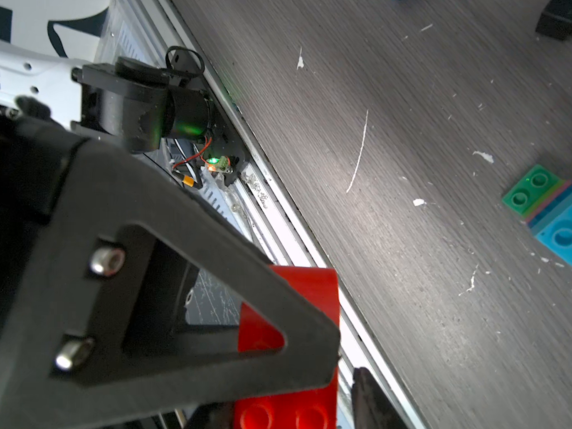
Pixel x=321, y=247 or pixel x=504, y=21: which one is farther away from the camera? Pixel x=321, y=247.
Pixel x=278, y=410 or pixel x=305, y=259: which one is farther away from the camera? Pixel x=305, y=259.
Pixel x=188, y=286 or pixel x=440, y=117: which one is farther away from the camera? Pixel x=440, y=117.
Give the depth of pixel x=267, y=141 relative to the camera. 14.2 in.
